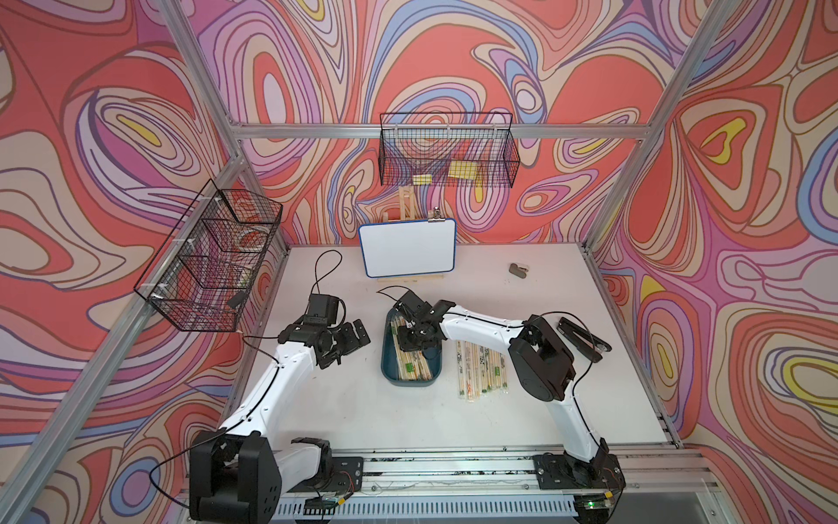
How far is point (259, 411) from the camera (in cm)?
44.4
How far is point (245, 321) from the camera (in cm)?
101.5
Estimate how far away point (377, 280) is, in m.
1.083
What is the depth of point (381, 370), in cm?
84.9
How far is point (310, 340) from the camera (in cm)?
58.0
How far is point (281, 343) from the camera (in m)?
0.563
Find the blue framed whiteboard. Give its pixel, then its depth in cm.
(393, 254), 104.6 cm
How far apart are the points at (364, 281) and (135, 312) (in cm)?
59.0
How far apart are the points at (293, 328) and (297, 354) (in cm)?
7.4
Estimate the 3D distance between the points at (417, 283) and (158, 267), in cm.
70.2
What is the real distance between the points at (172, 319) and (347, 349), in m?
0.364
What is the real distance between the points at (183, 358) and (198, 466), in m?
0.460
